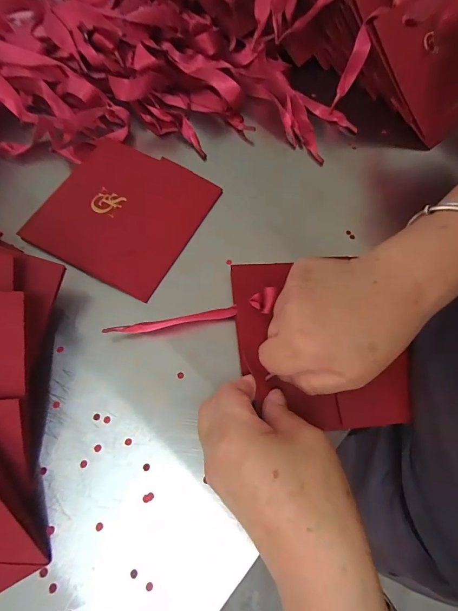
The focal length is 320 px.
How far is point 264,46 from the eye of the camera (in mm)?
390

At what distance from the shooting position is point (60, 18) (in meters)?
0.343

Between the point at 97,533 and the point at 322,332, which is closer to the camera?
the point at 322,332

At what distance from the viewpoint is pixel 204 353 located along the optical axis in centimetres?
28.1

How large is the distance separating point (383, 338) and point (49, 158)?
367 millimetres

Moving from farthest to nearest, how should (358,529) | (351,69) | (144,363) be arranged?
1. (351,69)
2. (144,363)
3. (358,529)

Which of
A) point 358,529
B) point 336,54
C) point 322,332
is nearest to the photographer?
point 358,529

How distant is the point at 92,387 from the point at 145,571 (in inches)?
5.02

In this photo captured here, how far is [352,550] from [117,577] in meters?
0.154

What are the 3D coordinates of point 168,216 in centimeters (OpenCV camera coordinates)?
(-5.8, -8.5, 30.7)

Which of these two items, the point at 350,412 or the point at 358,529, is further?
the point at 350,412

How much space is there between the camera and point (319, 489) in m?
0.155

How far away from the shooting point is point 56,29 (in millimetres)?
347

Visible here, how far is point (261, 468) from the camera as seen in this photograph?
161mm

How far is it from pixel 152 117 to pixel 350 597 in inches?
16.68

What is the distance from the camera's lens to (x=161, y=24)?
1.169 ft

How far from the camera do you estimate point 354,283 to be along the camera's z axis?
201 millimetres

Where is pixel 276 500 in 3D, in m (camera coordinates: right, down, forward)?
(0.023, 0.093, 0.154)

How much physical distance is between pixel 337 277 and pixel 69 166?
305 mm

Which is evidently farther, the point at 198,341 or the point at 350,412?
the point at 198,341

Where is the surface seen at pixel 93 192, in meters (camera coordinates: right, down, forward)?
(-0.133, -0.111, 0.317)

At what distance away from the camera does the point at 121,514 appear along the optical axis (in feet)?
0.715

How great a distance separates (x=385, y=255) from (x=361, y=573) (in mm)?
170
